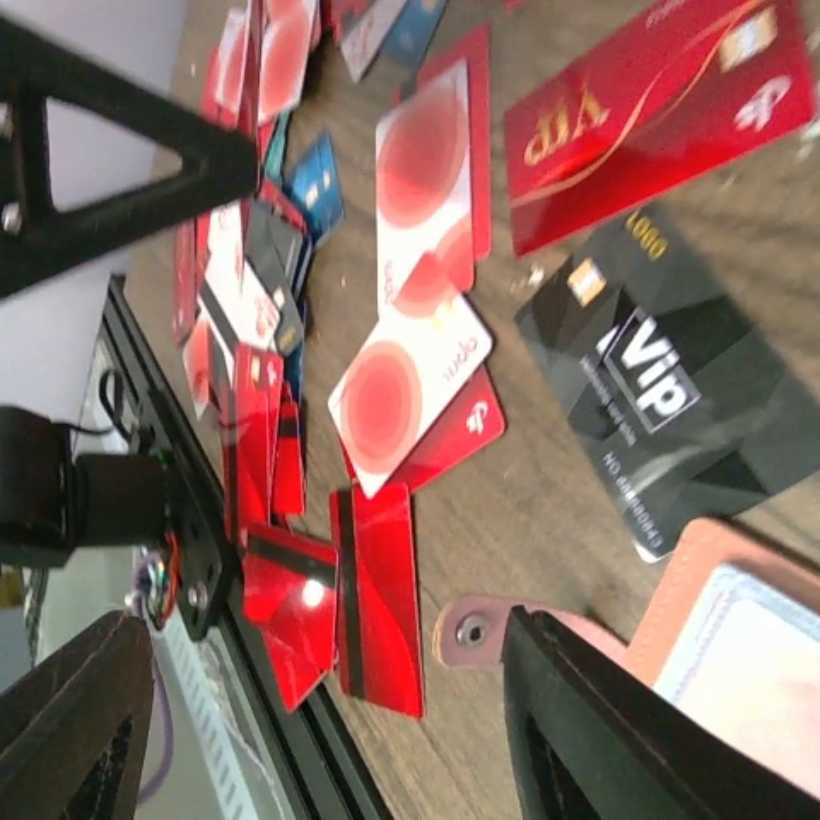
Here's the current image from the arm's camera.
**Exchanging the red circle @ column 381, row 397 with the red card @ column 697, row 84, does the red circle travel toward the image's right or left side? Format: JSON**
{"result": "right"}

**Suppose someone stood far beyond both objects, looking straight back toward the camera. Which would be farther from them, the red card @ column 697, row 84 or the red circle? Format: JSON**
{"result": "the red card"}

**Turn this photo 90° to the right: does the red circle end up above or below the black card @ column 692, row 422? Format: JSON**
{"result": "above"}

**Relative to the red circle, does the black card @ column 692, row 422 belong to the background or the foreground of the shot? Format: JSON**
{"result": "the foreground"}

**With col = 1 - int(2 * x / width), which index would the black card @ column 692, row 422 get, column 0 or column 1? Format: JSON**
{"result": "column 0"}

